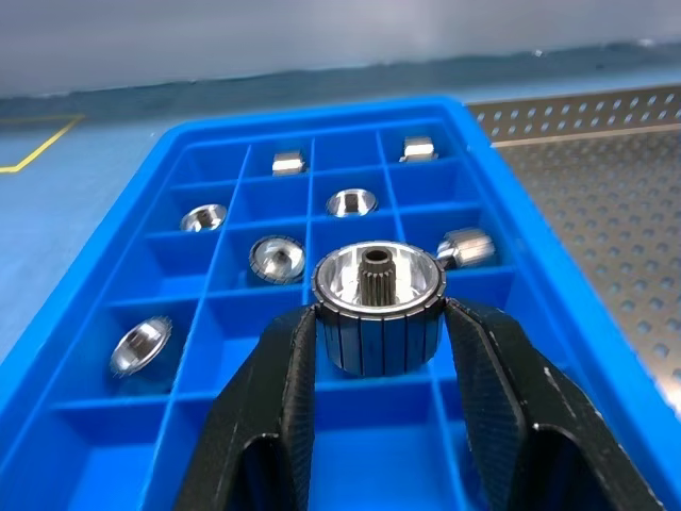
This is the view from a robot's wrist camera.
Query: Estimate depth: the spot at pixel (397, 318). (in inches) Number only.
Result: 4.1
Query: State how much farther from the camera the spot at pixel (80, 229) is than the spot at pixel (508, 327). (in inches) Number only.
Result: 11.0
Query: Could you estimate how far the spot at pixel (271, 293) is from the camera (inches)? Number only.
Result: 8.6
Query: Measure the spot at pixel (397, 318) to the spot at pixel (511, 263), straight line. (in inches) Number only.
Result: 5.3
